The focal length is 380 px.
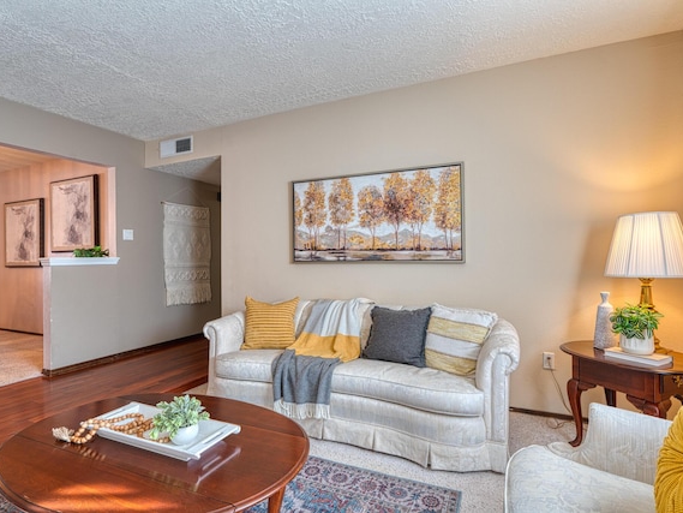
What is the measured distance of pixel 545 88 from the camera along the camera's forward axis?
8.85 ft

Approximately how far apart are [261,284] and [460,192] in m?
2.11

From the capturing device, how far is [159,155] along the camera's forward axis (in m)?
4.61

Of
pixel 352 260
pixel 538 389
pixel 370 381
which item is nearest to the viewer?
pixel 370 381

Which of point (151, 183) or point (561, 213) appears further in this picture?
point (151, 183)

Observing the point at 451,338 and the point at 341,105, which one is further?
the point at 341,105

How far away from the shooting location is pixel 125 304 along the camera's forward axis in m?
4.51

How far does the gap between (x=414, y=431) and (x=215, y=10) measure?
2663 millimetres

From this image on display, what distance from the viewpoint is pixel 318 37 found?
2469 mm

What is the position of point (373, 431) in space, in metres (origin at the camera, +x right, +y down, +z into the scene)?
(0.20, 1.05, 2.25)

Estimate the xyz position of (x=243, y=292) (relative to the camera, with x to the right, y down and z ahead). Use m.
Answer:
(-1.02, 0.37, 3.93)

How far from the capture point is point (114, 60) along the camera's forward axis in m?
2.78

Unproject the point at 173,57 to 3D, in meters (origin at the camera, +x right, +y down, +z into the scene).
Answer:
(-1.19, -1.42, 2.72)

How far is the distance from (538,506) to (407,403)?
1.10 m

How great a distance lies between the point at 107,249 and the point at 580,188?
4753 mm

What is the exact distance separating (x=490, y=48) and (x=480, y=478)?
2.69 meters

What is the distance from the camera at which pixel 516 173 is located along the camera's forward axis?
2777mm

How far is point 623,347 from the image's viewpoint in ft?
6.52

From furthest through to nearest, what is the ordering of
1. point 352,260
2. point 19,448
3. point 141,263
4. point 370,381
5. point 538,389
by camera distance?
point 141,263, point 352,260, point 538,389, point 370,381, point 19,448

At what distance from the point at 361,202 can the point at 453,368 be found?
5.24ft

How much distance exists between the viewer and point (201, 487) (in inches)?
47.5

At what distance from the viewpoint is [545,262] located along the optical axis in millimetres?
2681

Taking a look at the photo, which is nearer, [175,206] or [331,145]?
[331,145]
